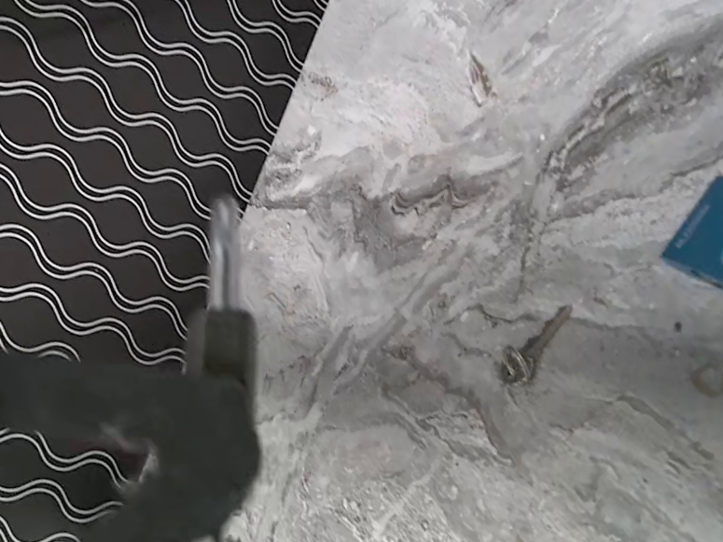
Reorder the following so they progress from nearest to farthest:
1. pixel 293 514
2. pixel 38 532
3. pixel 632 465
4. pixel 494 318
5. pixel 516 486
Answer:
pixel 632 465
pixel 516 486
pixel 494 318
pixel 293 514
pixel 38 532

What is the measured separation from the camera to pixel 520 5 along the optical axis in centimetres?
42.3

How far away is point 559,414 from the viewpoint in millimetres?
276

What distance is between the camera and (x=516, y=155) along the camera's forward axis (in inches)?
14.35

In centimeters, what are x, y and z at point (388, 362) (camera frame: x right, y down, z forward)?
(1.3, 5.1, 37.1)

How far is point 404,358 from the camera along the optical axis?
36.2 cm

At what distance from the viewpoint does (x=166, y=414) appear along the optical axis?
0.085 meters

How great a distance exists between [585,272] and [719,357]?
6.9cm

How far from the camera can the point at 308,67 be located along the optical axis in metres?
0.664

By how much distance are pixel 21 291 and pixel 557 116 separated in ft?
1.605

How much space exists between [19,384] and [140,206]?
598 mm

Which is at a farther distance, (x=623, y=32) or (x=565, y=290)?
(x=623, y=32)

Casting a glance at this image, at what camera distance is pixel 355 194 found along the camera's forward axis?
482 millimetres

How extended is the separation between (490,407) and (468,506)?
4.4cm

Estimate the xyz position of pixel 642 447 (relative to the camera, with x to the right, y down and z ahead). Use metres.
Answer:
(0.102, 0.062, 0.246)

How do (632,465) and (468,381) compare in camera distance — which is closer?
(632,465)

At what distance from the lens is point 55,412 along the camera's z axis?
79 millimetres

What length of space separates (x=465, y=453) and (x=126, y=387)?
9.55 inches

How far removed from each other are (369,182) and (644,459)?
27.8cm

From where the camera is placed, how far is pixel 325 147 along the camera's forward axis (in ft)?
1.818

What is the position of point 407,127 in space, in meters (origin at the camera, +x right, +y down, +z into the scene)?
(0.029, -0.096, 0.464)

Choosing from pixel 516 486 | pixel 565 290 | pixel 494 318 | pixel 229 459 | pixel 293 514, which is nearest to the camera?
pixel 229 459

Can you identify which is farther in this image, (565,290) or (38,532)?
(38,532)
